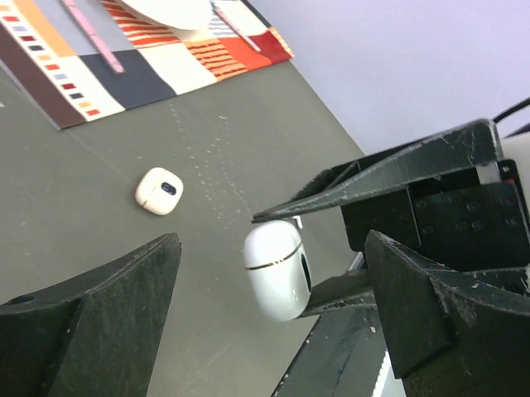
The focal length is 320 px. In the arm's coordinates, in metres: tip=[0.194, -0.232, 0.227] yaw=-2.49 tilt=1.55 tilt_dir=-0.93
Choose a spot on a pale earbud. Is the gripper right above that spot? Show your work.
Pale earbud: at (277, 265)
Going straight down, the gripper lands at: (271, 240)
Offset right in the image ≈ -0.002 m
Offset up in the image ≈ -0.015 m
Image right, in the arm's axes = (cos(yaw), sin(yaw)) = (cos(-2.49), sin(-2.49)) = (-0.795, -0.606)
Image up, in the arm's axes = (-sin(yaw), cos(yaw)) = (0.606, -0.795)
Move = offset right × image right + offset up × image up = -0.002 × (-0.795, -0.606) + (-0.015) × (0.606, -0.795) = (-0.007, 0.013) m
New position = tip + move = (0.194, -0.232) + (-0.007, 0.013) = (0.187, -0.219) m
Length of the move = √((-0.007)² + 0.013²) = 0.015 m
Lined up (within 0.02 m)? 0.015 < 0.02, so yes
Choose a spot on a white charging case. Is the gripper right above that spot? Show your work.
White charging case: at (161, 189)
Going straight down, the gripper lands at: (271, 240)
Offset right in the image ≈ -0.021 m
Offset up in the image ≈ 0.147 m
Image right, in the arm's axes = (cos(yaw), sin(yaw)) = (cos(-2.49), sin(-2.49)) = (-0.795, -0.606)
Image up, in the arm's axes = (-sin(yaw), cos(yaw)) = (0.606, -0.795)
Move = offset right × image right + offset up × image up = -0.021 × (-0.795, -0.606) + 0.147 × (0.606, -0.795) = (0.106, -0.104) m
New position = tip + move = (0.194, -0.232) + (0.106, -0.104) = (0.300, -0.336) m
Length of the move = √(0.106² + (-0.104)²) = 0.148 m
Lined up (within 0.02 m)? 0.148 ≥ 0.02, so no
